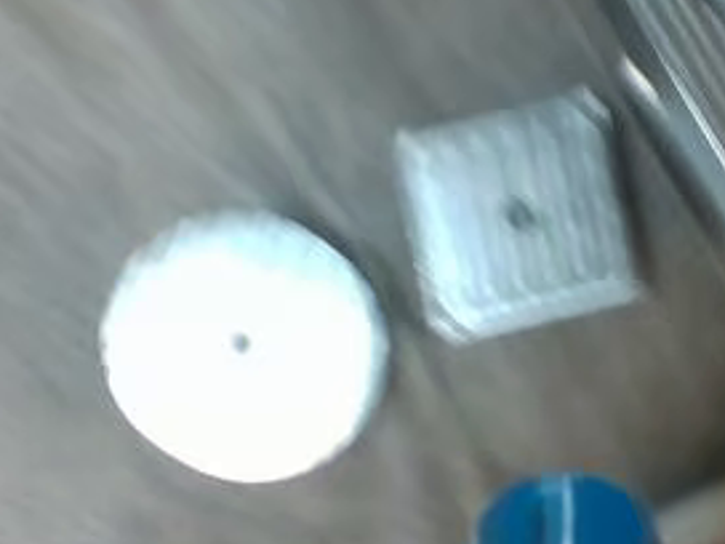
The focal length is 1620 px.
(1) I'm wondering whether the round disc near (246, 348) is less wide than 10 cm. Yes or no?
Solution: yes
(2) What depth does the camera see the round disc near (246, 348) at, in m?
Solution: The camera is 0.304 m from the round disc near (246, 348).
